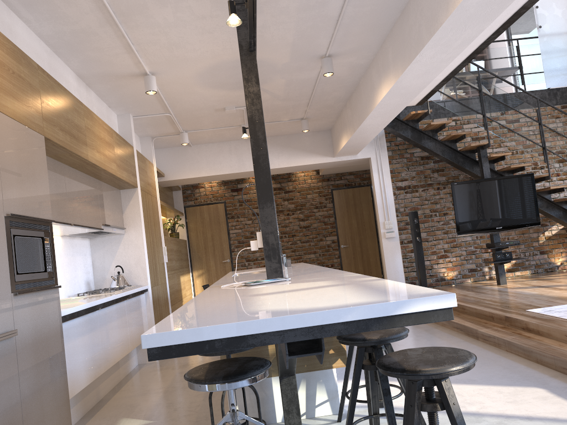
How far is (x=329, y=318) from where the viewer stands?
4.15 ft

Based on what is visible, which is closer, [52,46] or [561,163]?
[52,46]

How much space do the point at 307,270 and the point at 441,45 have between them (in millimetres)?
1921

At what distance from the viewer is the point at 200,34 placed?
3.92 m

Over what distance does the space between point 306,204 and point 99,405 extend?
606 centimetres

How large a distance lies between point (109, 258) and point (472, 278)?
17.8 feet

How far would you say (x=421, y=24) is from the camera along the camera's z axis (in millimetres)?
3599

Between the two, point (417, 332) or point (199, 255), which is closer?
point (417, 332)

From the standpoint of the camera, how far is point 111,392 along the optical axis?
4.39 m

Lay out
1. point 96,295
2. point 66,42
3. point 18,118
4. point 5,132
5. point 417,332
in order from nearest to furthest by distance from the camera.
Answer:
point 5,132, point 18,118, point 66,42, point 96,295, point 417,332

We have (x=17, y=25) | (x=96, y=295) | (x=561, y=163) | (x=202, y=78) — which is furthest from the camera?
(x=561, y=163)

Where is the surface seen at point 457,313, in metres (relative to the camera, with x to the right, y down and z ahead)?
(2.01, 1.08, 5.66)

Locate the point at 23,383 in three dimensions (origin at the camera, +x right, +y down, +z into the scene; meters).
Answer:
(-1.33, 0.84, 2.51)

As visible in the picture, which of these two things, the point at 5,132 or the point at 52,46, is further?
the point at 52,46

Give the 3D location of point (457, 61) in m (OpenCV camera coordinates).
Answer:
(1.88, -1.72, 5.31)

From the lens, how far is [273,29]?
4.01 metres

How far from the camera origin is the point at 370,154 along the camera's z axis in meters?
7.79

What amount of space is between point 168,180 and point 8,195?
505cm

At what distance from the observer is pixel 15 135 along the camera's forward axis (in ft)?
9.06

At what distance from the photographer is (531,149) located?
6.93 metres

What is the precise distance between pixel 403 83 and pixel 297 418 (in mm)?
3006

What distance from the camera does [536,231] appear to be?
785cm

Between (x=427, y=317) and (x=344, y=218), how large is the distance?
8220 millimetres
